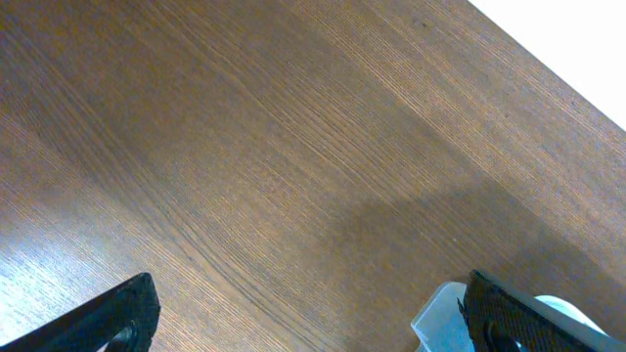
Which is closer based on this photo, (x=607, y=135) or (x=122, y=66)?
(x=122, y=66)

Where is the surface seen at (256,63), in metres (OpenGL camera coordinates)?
(-0.063, 0.125, -0.348)

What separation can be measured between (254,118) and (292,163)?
64mm

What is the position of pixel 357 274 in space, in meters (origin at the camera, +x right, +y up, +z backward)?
(0.046, -0.103, -0.337)

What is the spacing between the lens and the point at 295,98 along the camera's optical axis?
0.35 meters

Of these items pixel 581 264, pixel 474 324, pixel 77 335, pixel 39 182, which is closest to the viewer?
pixel 77 335

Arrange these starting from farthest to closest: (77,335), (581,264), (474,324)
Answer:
(581,264) > (474,324) > (77,335)

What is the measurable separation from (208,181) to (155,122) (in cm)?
8.5

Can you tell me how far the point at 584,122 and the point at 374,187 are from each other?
0.869 feet

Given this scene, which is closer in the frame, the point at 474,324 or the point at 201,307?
the point at 474,324

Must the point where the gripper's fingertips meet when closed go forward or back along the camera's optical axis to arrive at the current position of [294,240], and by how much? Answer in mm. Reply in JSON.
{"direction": "forward", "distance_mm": 240}

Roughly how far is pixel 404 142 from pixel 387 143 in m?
0.02

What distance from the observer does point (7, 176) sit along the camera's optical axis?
32.0cm

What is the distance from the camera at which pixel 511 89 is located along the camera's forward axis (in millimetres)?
366

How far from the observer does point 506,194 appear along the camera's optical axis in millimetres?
356

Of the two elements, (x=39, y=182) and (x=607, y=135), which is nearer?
(x=39, y=182)

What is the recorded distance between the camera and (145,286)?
0.09 m

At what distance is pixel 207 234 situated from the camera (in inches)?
12.98

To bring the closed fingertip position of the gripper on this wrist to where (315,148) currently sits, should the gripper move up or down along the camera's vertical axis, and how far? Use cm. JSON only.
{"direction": "up", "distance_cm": 6.5}

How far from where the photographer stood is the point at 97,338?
0.07m

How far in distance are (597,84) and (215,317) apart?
50.3cm

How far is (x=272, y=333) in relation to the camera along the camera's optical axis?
1.070 feet

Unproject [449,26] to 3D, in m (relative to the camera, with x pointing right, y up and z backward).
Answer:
(0.158, 0.175, -0.368)

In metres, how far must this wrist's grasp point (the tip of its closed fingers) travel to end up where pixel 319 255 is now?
0.25

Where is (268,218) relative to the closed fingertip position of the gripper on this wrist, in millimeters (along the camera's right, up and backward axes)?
(-47, -10, -240)

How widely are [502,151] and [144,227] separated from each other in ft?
1.31

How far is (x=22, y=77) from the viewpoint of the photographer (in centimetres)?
32.9
